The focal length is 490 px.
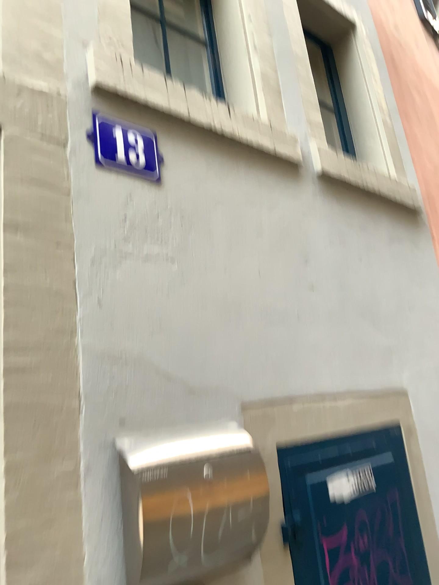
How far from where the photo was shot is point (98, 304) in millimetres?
1173

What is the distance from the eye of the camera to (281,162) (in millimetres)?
1842

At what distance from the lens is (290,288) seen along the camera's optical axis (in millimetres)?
1692

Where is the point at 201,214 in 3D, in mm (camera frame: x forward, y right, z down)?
(1491, -58, -231)

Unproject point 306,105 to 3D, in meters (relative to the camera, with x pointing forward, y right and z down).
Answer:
(2.12, 0.37, -0.80)

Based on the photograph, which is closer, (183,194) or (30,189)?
(30,189)

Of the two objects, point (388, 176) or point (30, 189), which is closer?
point (30, 189)

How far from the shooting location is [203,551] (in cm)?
107

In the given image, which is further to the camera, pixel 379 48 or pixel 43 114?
pixel 379 48

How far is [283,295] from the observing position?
166cm

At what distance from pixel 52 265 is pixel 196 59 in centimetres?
132

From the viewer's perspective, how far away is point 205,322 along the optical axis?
139 cm

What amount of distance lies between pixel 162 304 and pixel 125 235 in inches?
8.0

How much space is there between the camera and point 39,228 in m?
1.12

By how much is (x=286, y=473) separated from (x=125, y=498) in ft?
1.79

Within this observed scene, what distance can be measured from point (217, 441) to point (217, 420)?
105 mm

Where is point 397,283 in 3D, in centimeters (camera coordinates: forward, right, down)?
(223, 81, -3)

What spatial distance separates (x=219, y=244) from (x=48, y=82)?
0.64 meters

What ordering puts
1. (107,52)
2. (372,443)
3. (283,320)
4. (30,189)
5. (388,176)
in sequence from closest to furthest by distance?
1. (30,189)
2. (107,52)
3. (283,320)
4. (372,443)
5. (388,176)

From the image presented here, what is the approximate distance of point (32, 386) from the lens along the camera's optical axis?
1018mm

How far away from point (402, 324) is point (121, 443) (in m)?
1.49

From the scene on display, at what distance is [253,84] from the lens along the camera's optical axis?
1923 millimetres

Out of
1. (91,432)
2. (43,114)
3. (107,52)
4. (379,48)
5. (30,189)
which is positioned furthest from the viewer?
(379,48)
